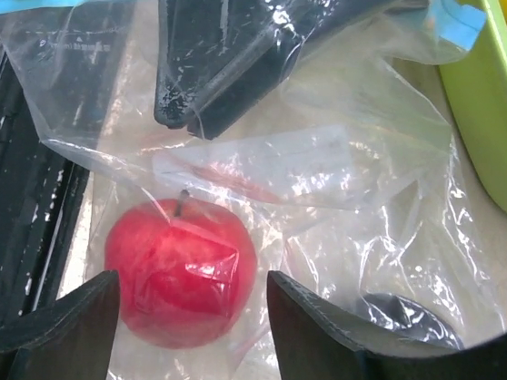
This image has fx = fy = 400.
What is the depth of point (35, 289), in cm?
23.9
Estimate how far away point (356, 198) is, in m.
0.251
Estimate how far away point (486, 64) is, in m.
0.199
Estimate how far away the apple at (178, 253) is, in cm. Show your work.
Physical span ≈ 7.1 cm
Edges: (160, 199), (208, 343)
Span in pixels = sqrt((208 - 160)^2 + (343 - 199)^2) = 152 px
Distance from the camera = focal length * physical span / span in pixels = 400 * 7.1 / 152 = 18.7 cm
